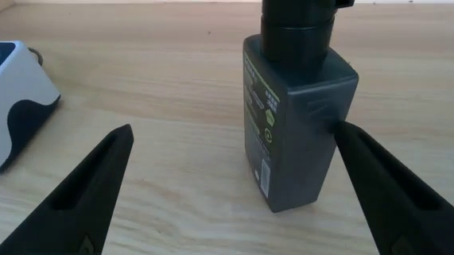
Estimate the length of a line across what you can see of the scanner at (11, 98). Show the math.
Actual span ≈ 10.8 cm
Edges: (11, 41), (11, 161)
Apparent span = 161 − 41 = 120 px
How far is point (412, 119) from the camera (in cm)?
21.8
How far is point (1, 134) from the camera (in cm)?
21.4
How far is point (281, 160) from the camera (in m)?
0.130
